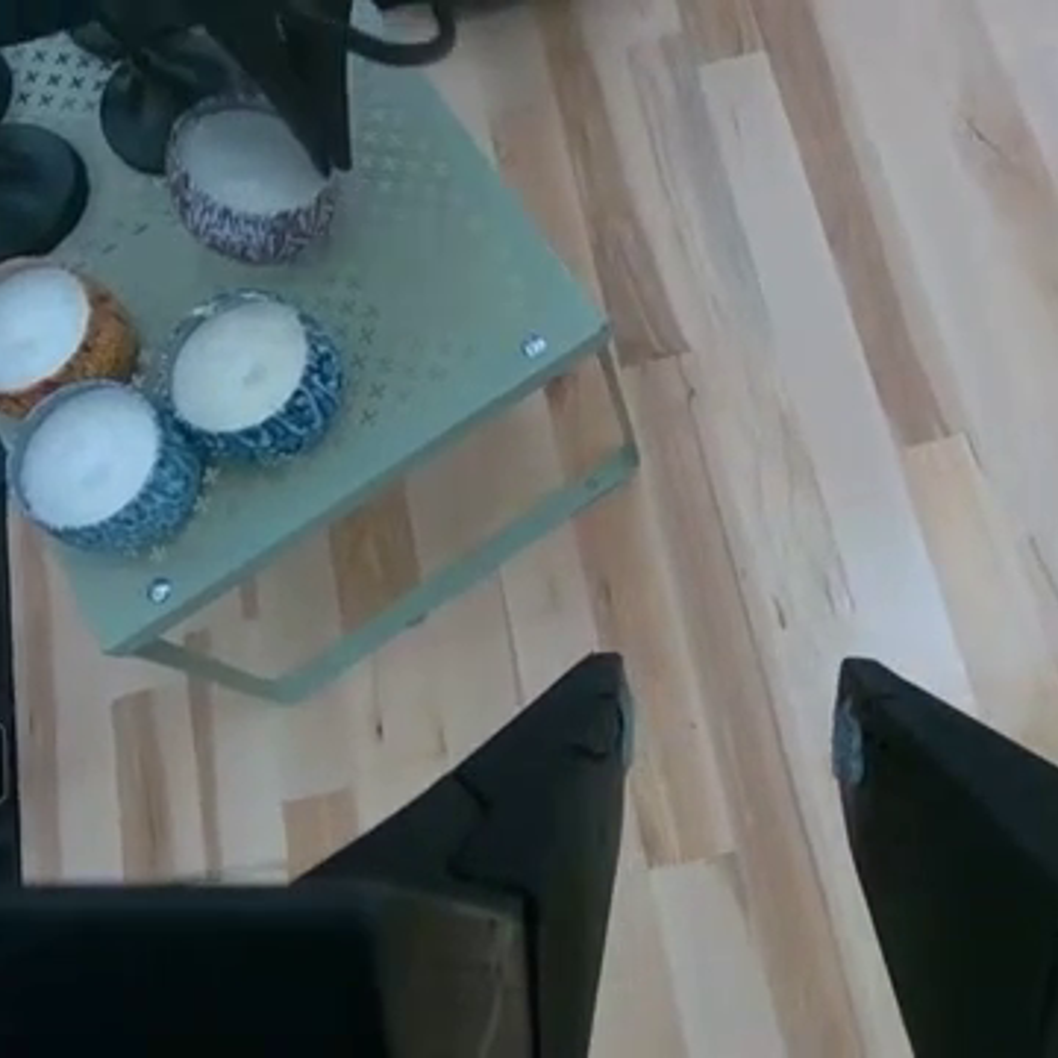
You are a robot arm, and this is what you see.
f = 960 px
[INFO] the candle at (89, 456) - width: 5.5 cm
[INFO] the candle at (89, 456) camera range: 33.9 cm
